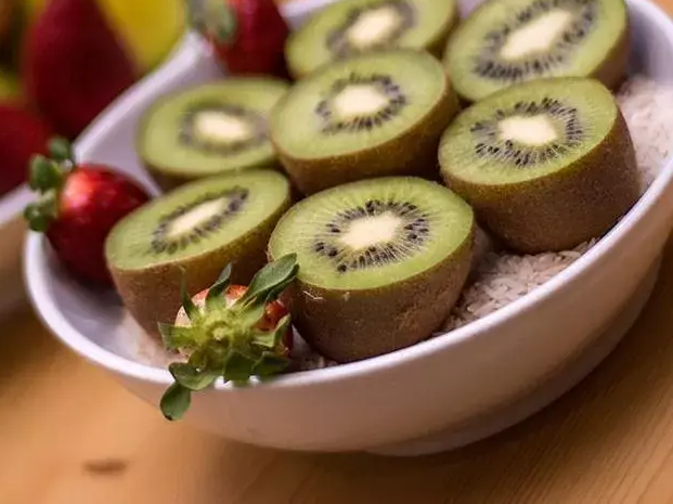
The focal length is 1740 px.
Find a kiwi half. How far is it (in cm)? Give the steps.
Position in the image: (376, 265)
Opposite edges: (294, 314), (467, 206)
Size in the image = √((467 − 294)² + (314 − 206)²) = 204 px
Physical size ≈ 4.6 cm
Depth = focal length × physical size ÷ size in the image = 1740 × 4.6 ÷ 204 = 39.2 cm
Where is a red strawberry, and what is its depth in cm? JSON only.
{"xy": [74, 59], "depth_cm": 51.1}
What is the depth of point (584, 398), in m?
0.41
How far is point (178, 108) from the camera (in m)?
0.47
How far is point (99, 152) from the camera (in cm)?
48.3
